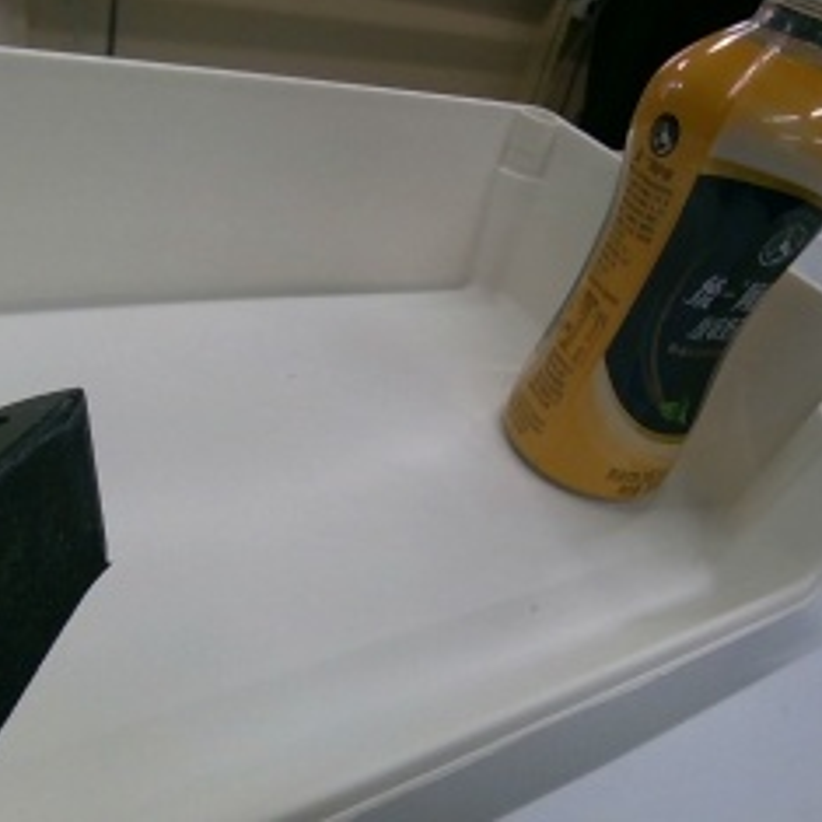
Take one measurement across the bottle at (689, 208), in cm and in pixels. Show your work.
Physical size ~ 5.3 cm
Edges: (624, 165), (784, 271)
Size in the image = sqrt((784 - 624)**2 + (271 - 165)**2) = 192 px
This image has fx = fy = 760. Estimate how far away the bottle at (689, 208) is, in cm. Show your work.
Depth = focal length * physical size / size in the image = 760 * 5.3 / 192 = 21.0 cm
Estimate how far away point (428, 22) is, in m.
1.65
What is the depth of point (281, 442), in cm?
24.0
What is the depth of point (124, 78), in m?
0.23
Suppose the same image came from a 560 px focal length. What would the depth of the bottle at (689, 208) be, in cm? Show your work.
Depth = focal length * physical size / size in the image = 560 * 5.3 / 192 = 15.5 cm
